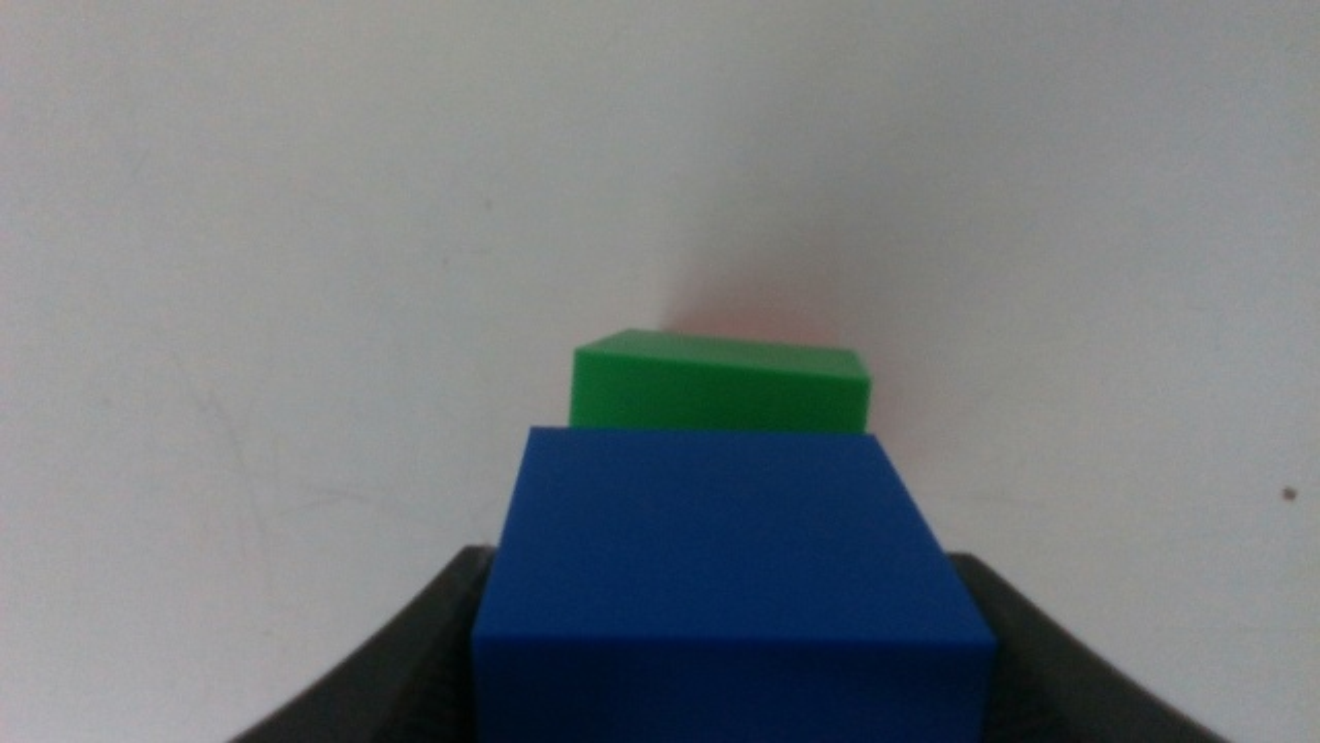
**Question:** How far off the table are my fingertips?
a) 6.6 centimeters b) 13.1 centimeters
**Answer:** b)

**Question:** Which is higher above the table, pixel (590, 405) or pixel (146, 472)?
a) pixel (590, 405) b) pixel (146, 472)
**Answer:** a)

